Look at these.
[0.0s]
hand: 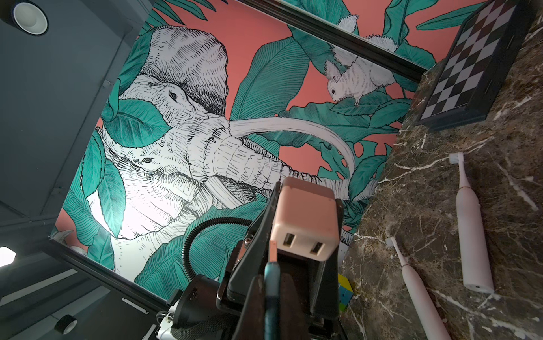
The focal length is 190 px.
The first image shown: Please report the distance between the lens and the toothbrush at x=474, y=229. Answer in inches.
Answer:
roughly 9.9 in
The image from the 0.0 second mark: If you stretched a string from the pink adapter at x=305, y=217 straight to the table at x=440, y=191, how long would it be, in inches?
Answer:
roughly 14.6 in
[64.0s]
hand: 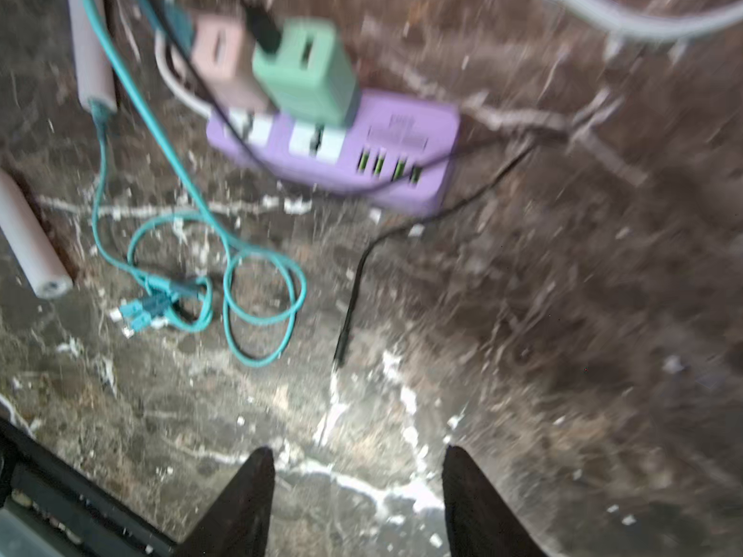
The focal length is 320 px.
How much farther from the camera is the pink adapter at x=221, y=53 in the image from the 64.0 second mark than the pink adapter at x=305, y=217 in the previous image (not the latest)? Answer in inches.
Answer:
1.5 in
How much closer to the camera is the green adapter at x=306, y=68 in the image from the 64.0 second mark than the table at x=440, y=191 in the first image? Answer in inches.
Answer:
7.9 in
